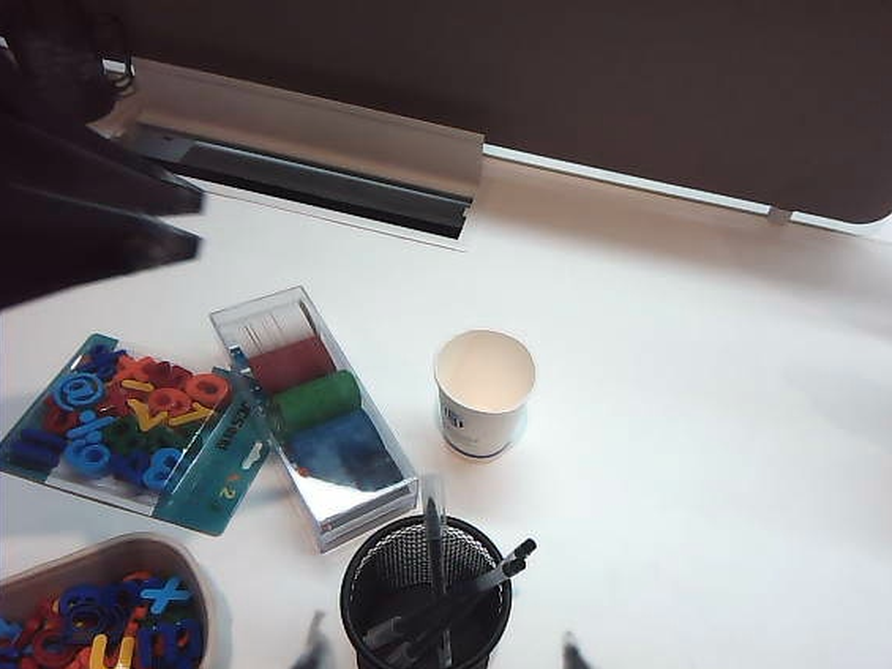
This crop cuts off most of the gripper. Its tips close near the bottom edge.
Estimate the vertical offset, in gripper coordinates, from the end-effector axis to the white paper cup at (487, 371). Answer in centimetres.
down 18.0 centimeters
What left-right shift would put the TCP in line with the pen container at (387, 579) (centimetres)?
left 7.2 centimeters
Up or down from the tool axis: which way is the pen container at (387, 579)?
down
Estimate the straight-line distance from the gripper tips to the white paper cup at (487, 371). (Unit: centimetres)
41.2 centimeters
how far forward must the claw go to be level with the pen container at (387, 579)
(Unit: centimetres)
24.8 centimeters
